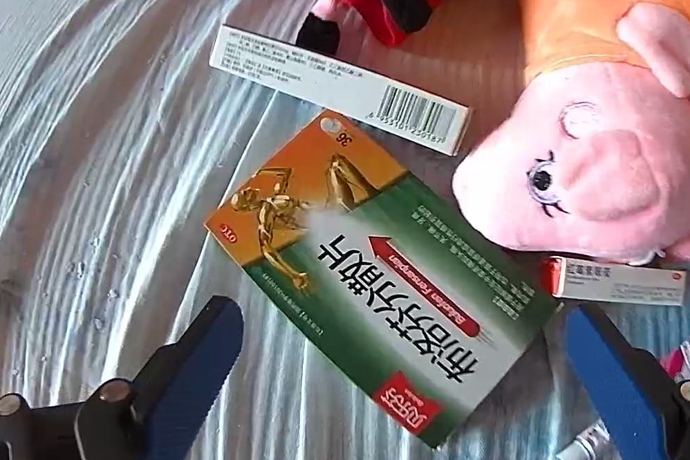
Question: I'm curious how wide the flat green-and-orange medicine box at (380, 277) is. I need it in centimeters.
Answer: Maybe 8.3 cm.

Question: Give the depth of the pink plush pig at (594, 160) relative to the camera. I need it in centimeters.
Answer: I'd estimate 14.3 cm.

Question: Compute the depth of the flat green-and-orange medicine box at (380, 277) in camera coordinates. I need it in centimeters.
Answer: Around 17.3 cm.

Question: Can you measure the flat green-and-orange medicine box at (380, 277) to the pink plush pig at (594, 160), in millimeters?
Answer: Estimated: 97 mm.

